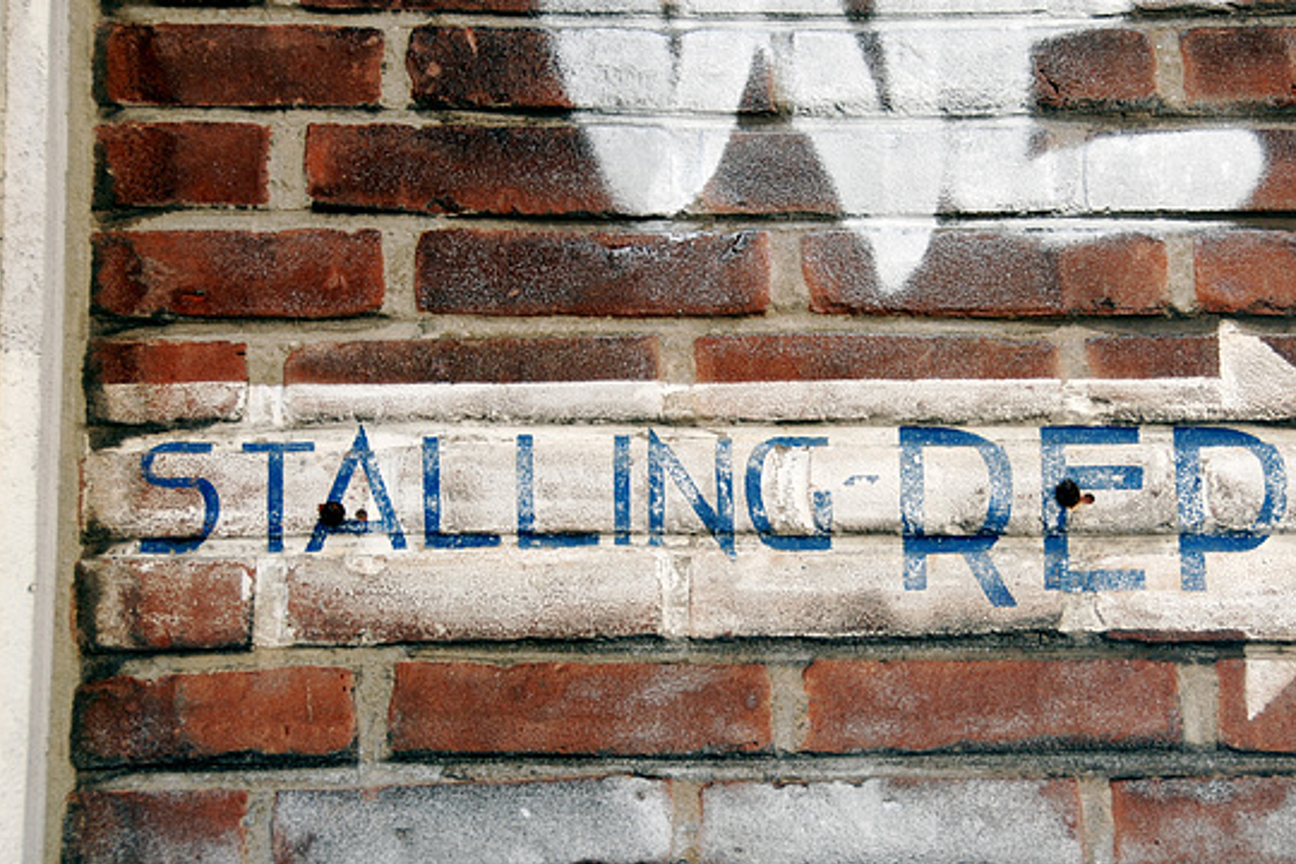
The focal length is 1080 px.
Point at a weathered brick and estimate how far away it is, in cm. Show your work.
Pixel: (471, 831)
Opposite edges: (279, 841), (673, 817)
Apparent span = sqrt((673 - 279)^2 + (841 - 817)^2) = 395 px
Actual span: about 21.0 cm
Distance = focal length * actual span / apparent span = 1080 * 21.0 / 395 = 57.4 cm
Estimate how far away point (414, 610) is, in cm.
58.0
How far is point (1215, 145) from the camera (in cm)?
59.5
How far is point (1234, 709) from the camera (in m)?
0.584
